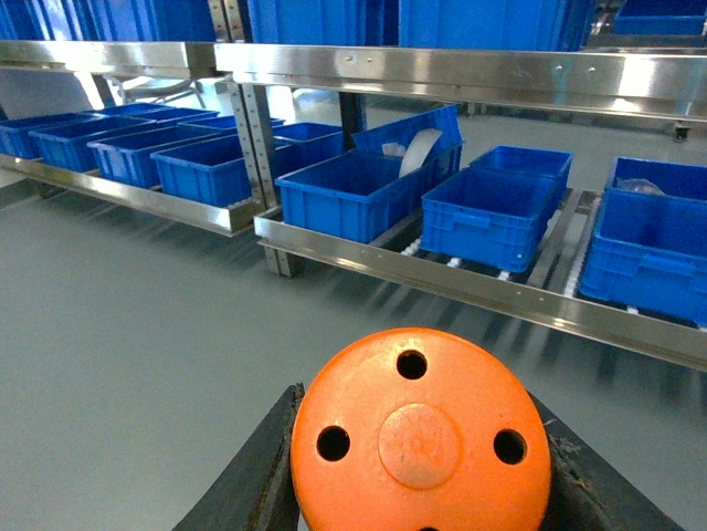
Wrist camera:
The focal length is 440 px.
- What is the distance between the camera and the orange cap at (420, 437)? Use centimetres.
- 6.9cm
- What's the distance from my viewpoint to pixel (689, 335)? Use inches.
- 39.1in
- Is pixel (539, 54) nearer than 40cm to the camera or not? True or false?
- False
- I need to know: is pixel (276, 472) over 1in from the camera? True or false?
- True
